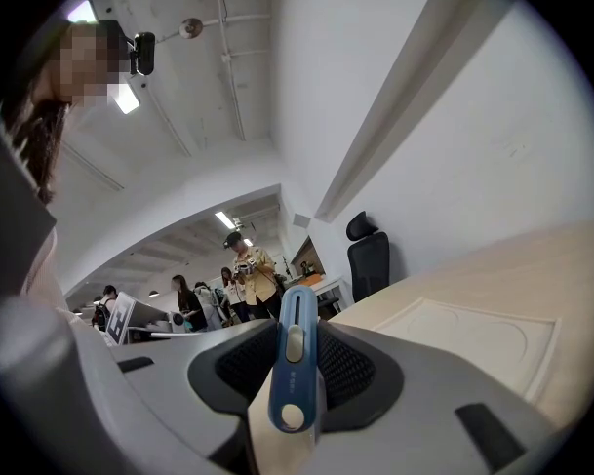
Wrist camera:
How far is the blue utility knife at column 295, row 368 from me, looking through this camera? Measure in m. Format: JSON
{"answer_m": 0.08}
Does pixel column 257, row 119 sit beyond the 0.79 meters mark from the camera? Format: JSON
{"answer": true}
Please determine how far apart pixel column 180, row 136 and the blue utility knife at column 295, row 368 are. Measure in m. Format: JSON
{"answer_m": 2.91}
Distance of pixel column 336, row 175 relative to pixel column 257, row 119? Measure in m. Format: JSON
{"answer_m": 1.91}
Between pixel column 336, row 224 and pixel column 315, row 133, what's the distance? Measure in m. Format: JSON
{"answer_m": 0.98}
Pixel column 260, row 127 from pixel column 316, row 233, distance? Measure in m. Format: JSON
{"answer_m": 1.99}
